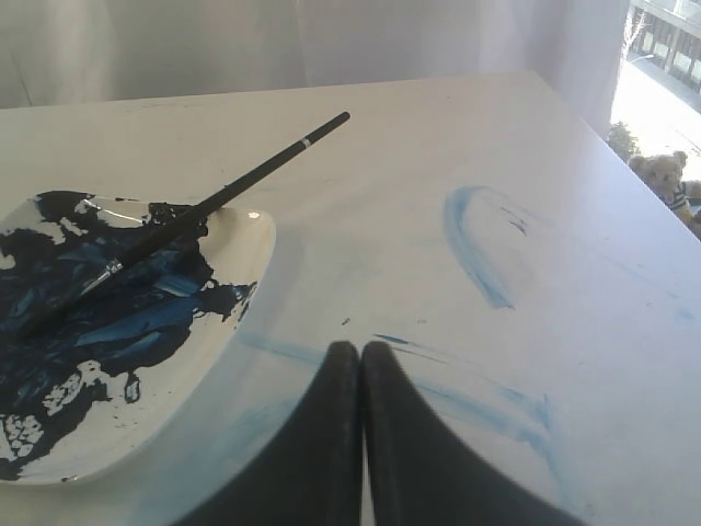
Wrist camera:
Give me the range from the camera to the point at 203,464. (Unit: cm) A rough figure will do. 28 cm
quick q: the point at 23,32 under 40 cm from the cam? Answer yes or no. no
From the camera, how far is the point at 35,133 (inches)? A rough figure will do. 25 in
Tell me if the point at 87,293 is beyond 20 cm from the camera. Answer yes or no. yes
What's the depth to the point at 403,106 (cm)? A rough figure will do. 66 cm
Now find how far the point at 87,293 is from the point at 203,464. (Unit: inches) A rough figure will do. 7 in
